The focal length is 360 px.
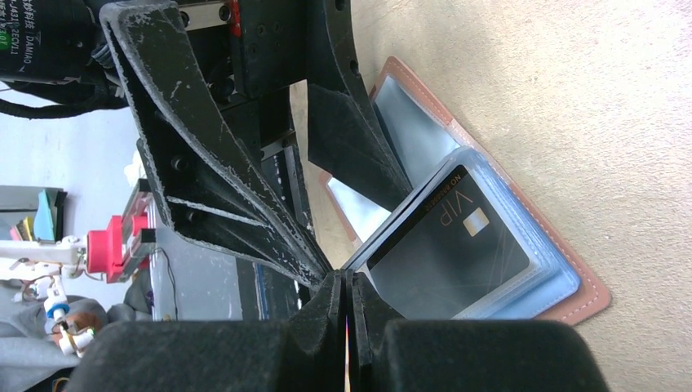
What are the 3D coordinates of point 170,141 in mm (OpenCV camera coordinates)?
(-73, -23, 142)

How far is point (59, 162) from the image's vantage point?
7.832 ft

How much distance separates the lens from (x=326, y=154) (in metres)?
0.208

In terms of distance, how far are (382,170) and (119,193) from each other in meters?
2.619

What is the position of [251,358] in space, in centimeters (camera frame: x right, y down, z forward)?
(-0.9, 1.4, 3.1)

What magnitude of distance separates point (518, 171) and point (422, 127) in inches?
2.23

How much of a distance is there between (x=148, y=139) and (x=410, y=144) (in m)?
0.126

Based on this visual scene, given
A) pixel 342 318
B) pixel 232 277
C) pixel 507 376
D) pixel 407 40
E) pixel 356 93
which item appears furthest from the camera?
pixel 232 277

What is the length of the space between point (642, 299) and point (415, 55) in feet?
0.512

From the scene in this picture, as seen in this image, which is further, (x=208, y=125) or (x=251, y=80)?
(x=251, y=80)

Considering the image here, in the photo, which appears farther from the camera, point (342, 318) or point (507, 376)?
point (342, 318)

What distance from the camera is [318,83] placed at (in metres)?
0.186

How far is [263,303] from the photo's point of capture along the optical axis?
0.331m

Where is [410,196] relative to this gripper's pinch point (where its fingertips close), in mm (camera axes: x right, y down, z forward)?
(32, -38, 34)

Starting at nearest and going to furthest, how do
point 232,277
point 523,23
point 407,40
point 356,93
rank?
point 523,23, point 356,93, point 407,40, point 232,277

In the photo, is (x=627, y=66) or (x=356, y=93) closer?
(x=627, y=66)

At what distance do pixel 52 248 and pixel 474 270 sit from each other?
109.4 centimetres

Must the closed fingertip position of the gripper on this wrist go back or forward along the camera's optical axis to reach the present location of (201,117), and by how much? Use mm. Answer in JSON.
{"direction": "back", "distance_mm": 18}

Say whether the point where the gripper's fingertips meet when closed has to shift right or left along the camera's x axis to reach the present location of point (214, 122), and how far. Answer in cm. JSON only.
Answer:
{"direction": "left", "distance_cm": 4.9}

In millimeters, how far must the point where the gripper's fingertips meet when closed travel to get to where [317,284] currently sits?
13

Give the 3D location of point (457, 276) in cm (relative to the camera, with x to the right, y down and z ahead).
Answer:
(5.0, 3.7, 16.9)

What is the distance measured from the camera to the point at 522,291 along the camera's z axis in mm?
145

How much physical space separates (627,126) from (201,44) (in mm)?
166

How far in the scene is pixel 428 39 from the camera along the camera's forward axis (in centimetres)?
19.5

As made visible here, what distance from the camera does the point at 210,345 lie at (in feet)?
0.106

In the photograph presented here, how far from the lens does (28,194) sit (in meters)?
2.286

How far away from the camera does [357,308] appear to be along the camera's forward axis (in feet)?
0.312
